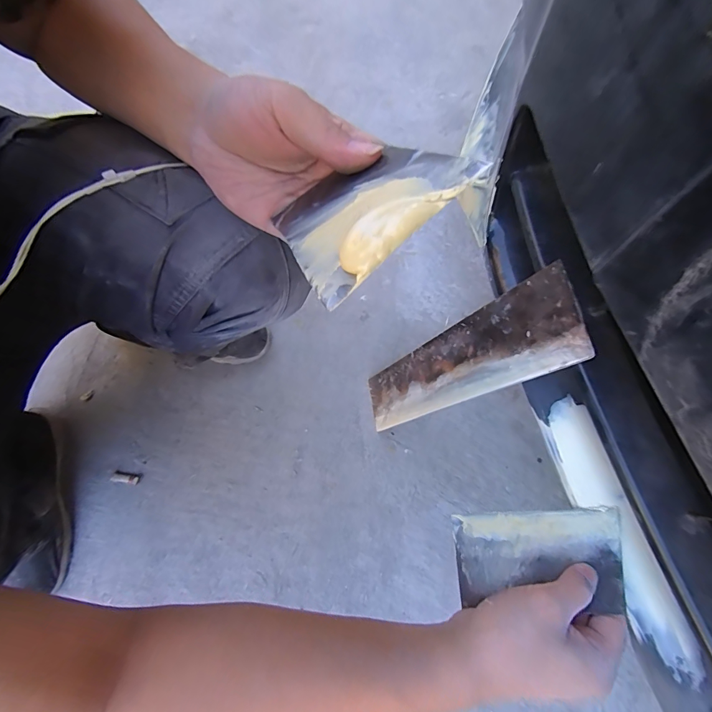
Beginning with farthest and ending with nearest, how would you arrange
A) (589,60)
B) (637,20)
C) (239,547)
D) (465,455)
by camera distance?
(465,455) → (239,547) → (589,60) → (637,20)

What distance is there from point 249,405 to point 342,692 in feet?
1.38

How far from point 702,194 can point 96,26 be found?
1.297 feet

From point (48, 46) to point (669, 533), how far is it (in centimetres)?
58.1

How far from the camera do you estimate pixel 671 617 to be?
286mm

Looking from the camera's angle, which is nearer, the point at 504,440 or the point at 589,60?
the point at 589,60

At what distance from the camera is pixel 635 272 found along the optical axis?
21.8 centimetres

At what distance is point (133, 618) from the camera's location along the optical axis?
266mm

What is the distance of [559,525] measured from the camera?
1.042 ft

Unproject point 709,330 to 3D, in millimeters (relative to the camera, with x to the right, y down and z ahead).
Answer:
(177, -13, 185)

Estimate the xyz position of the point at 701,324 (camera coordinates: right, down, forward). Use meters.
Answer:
(0.176, -0.016, 0.188)

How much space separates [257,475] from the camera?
0.57 metres

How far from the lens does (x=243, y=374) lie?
620 mm

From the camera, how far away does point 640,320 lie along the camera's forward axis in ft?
0.72

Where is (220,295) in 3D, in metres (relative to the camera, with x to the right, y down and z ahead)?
(-0.097, -0.043, 0.264)

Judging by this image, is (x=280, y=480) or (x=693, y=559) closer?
(x=693, y=559)

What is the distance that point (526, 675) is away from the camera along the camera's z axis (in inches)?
9.58

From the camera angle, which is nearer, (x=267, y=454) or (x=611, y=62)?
(x=611, y=62)

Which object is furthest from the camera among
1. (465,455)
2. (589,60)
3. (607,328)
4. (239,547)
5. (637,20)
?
(465,455)

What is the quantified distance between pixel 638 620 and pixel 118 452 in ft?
2.17

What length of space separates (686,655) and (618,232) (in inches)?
12.57

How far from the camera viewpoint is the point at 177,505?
0.55 metres

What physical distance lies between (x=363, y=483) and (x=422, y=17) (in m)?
1.21
